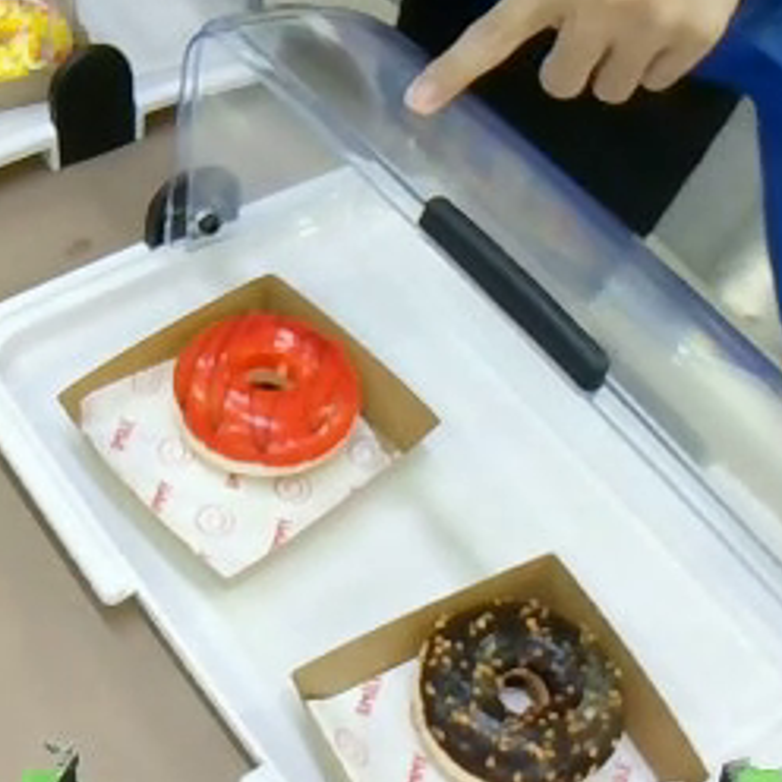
If the chocolate donut seen at (496, 651) and the red donut seen at (266, 389) swapped places, on which side of the chocolate donut seen at (496, 651) would the red donut seen at (266, 389) then be in the image, left or right?

Right

Sweeping across the picture rightward, which of the red donut seen at (266, 389) or the chocolate donut seen at (496, 651) gets touched last?

The chocolate donut

